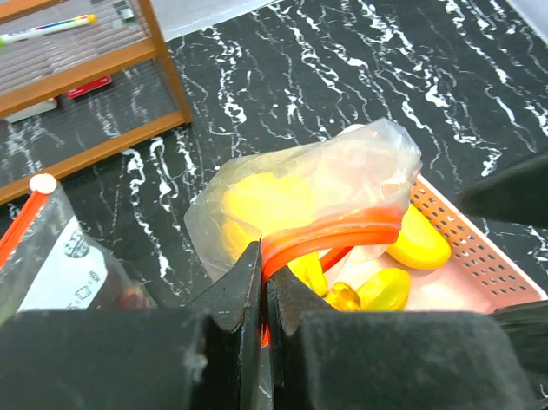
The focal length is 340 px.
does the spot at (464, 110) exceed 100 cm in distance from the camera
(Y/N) N.
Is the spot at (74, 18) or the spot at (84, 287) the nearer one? The spot at (84, 287).
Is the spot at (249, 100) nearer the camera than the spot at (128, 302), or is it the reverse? The spot at (128, 302).
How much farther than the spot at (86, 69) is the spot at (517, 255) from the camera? 10.6 cm.
